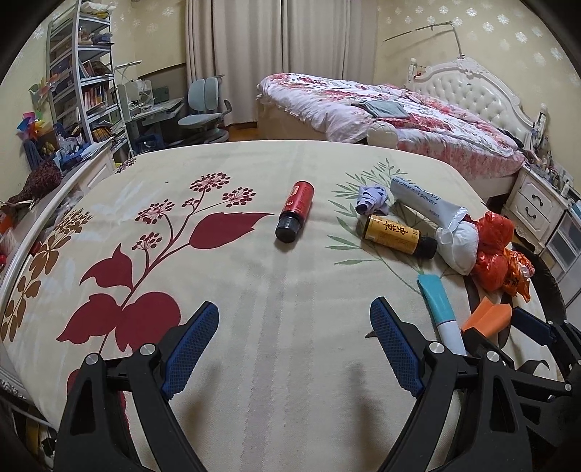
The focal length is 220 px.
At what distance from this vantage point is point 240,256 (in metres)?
0.187

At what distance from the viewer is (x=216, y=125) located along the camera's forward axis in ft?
6.792

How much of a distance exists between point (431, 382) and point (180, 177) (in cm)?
36.3

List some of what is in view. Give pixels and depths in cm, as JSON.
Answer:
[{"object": "white tube", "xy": [425, 202], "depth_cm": 19.3}, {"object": "purple scrap", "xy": [372, 198], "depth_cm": 21.1}, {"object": "red bottle", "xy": [296, 209], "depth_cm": 19.9}]

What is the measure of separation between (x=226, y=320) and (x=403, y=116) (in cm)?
81.9

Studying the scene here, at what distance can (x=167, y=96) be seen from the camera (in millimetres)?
1923

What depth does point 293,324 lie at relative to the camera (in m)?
0.143

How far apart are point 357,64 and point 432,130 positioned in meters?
2.626

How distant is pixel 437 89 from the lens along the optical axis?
1697 mm

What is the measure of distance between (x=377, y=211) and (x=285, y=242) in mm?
108

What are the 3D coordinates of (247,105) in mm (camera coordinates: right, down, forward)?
(-557, -1725, 2343)

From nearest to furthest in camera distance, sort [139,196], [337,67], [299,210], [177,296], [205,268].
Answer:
[177,296] < [205,268] < [299,210] < [139,196] < [337,67]

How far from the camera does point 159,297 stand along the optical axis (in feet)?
0.508

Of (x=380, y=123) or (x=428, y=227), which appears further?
(x=380, y=123)

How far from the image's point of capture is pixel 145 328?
0.134 metres

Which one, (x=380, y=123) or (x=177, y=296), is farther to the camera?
(x=380, y=123)

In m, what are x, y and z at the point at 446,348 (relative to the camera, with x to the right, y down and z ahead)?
(0.061, 0.041, 0.065)

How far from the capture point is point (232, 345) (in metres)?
0.131
